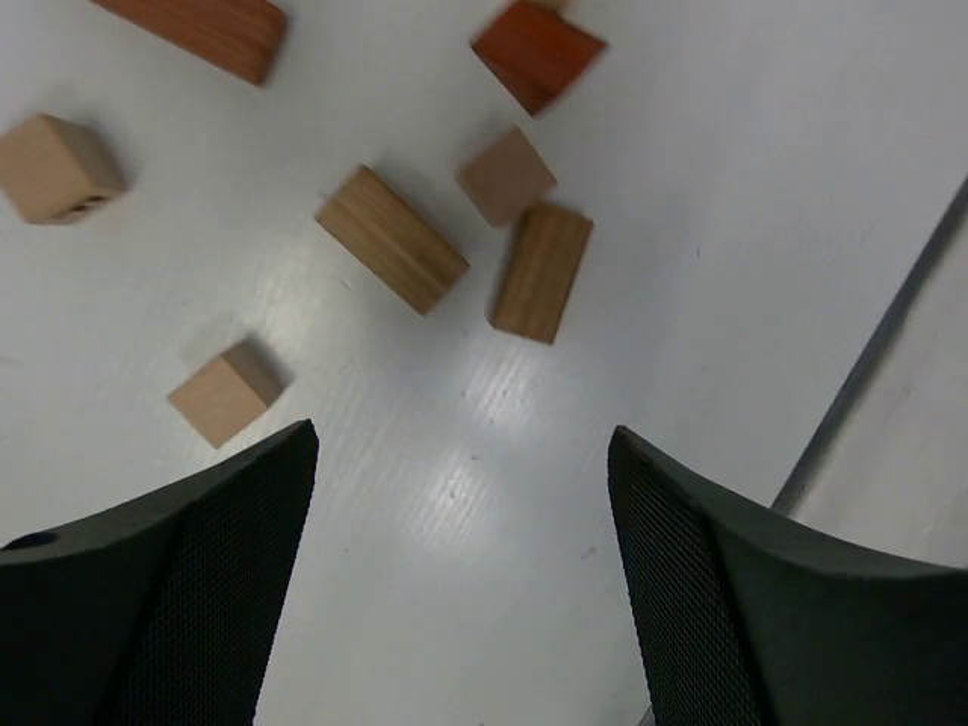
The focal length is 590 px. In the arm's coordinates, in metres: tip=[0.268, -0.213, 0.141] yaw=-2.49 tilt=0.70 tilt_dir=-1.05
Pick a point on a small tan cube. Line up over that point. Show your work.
Small tan cube: pixel (224, 394)
Spot straight below the gripper: (440, 350)
Gap right in the picture ≈ -0.090 m
Gap up in the picture ≈ -0.011 m
Picture right, in the arm's axes = (cos(yaw), sin(yaw)) = (cos(-2.49), sin(-2.49)) = (-0.795, -0.606)
Picture up, in the arm's axes = (-sin(yaw), cos(yaw)) = (0.606, -0.795)
Move = gap right × picture right + gap up × picture up = -0.090 × (-0.795, -0.606) + (-0.011) × (0.606, -0.795) = (0.065, 0.063) m
Target = tip + move = (0.268, -0.213) + (0.065, 0.063) = (0.333, -0.150) m
Length of the move = √(0.065² + 0.063²) = 0.091 m
Already lined up (within 0.02 m)? 0.091 ≥ 0.02, so no
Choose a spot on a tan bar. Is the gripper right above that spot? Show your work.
Tan bar: pixel (390, 239)
Spot straight below the gripper: (440, 350)
Gap right in the picture ≈ -0.021 m
Gap up in the picture ≈ 0.051 m
Picture right, in the arm's axes = (cos(yaw), sin(yaw)) = (cos(-2.49), sin(-2.49)) = (-0.795, -0.606)
Picture up, in the arm's axes = (-sin(yaw), cos(yaw)) = (0.606, -0.795)
Move = gap right × picture right + gap up × picture up = -0.021 × (-0.795, -0.606) + 0.051 × (0.606, -0.795) = (0.048, -0.028) m
Target = tip + move = (0.268, -0.213) + (0.048, -0.028) = (0.316, -0.241) m
Length of the move = √(0.048² + (-0.028)²) = 0.056 m
Lined up (within 0.02 m)? 0.056 ≥ 0.02, so no
